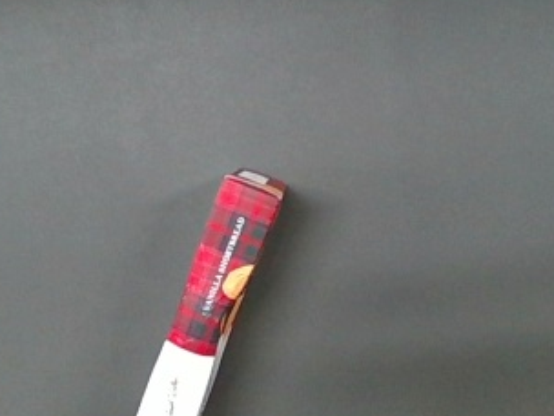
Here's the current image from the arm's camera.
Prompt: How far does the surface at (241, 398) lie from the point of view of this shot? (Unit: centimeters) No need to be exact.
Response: About 57 cm.

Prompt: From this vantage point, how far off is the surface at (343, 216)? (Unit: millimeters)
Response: Roughly 555 mm from the viewpoint.

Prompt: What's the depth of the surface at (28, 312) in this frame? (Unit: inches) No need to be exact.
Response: Somewhere near 22 in.

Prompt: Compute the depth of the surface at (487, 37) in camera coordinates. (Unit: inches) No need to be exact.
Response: Approximately 21 in.

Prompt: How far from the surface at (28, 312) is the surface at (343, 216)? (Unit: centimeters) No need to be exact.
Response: Around 27 cm, point to point.

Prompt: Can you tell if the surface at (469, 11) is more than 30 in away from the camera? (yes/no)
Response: no

